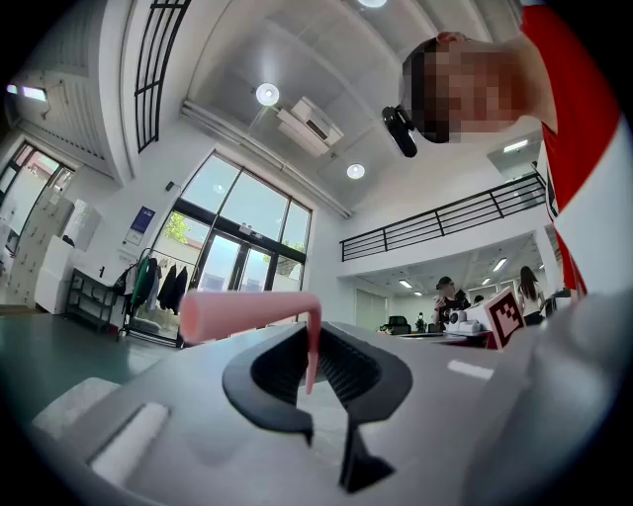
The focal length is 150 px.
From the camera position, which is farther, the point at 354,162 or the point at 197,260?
the point at 354,162

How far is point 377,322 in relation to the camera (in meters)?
5.955

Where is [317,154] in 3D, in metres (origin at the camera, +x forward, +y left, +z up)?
(3.828, -0.143, 2.727)

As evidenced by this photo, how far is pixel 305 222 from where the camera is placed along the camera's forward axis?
15.748 ft

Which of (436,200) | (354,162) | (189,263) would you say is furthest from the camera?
(354,162)

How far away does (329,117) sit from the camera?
3.424 m

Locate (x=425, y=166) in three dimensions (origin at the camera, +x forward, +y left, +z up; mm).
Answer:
(3622, -3502, 2602)

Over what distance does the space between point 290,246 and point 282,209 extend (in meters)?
1.173

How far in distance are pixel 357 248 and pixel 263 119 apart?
4.778 m

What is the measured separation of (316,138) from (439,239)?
3988 mm

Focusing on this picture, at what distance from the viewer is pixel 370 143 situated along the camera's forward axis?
4007 millimetres

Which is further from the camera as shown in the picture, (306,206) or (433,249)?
(306,206)

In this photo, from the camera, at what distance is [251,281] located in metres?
3.214

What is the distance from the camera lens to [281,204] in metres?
4.336

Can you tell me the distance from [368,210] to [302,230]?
239.7cm

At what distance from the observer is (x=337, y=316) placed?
170.91 inches

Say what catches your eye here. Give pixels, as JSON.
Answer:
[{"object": "straw", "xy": [248, 312]}]

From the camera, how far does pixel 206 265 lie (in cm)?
259.9
